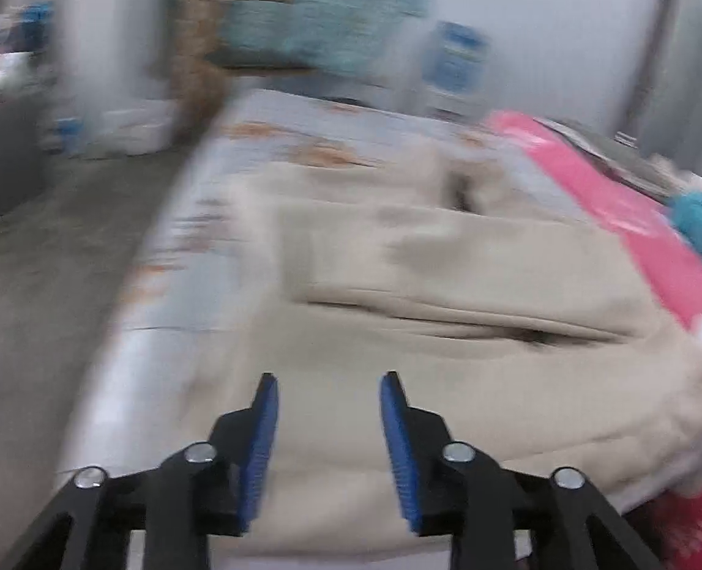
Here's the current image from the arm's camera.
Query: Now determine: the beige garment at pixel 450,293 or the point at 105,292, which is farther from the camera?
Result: Probably the point at 105,292.
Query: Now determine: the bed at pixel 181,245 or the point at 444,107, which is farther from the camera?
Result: Probably the point at 444,107.
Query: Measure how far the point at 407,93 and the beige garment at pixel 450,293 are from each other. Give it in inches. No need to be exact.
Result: They're about 80 inches apart.
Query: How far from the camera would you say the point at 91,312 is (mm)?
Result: 769 millimeters, roughly.
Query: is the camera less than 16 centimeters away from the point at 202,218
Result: No
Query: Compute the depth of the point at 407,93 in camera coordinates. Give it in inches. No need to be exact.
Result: It's roughly 78 inches from the lens.
